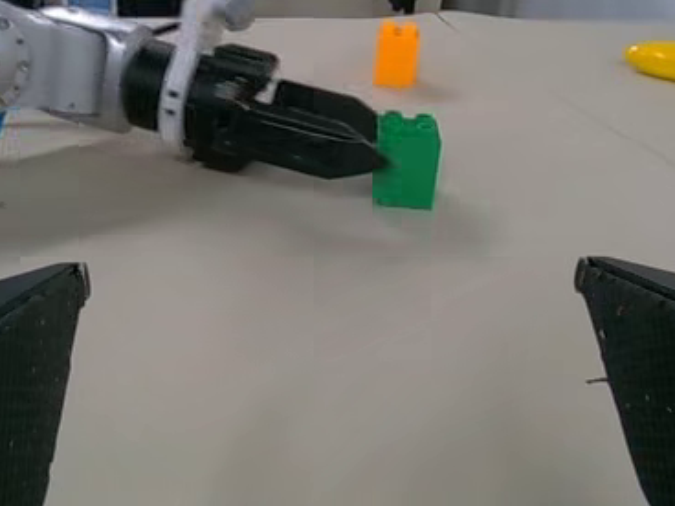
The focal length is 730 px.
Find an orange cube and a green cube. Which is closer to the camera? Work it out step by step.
Orange cube: at (397, 63), depth: about 53.7 cm
Green cube: at (409, 140), depth: about 34.6 cm
Compare the depths: 34.6 < 53.7
Answer: green cube
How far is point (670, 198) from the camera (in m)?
0.39
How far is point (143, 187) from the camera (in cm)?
37.1
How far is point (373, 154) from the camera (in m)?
0.34
